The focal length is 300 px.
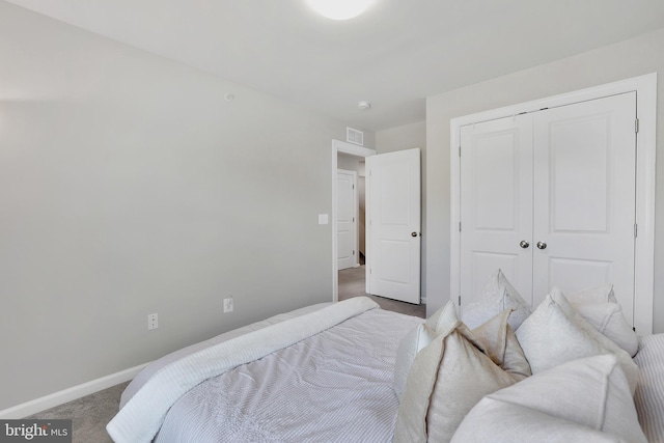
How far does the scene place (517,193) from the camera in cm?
261

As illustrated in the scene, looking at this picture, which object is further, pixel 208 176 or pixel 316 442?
pixel 208 176

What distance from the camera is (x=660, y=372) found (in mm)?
844

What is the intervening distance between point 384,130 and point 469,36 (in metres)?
2.28

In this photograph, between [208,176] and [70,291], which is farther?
[208,176]

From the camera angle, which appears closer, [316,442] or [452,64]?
[316,442]

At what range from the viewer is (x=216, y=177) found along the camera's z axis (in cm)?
265

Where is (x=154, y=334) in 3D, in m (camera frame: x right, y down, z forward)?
(-1.36, 0.86, 2.28)

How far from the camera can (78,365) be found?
77.0 inches

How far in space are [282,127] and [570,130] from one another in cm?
256

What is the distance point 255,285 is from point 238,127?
5.02 feet

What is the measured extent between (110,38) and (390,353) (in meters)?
2.69

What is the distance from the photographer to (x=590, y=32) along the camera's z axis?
6.68 feet

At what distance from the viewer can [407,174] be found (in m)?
3.94

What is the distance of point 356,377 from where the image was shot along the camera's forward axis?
3.97ft

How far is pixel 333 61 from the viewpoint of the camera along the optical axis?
7.85 feet

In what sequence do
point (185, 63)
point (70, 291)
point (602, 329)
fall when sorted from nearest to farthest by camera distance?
1. point (602, 329)
2. point (70, 291)
3. point (185, 63)

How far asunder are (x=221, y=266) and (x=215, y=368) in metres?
1.58

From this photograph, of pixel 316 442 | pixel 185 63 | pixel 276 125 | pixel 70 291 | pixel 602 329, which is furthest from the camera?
pixel 276 125

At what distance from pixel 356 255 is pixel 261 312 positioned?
12.9 ft

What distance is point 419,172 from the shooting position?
3838 millimetres

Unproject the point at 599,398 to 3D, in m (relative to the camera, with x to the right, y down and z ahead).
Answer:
(0.48, 0.32, 0.54)

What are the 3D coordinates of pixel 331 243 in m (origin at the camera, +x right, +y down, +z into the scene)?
(-0.01, 0.27, 3.73)
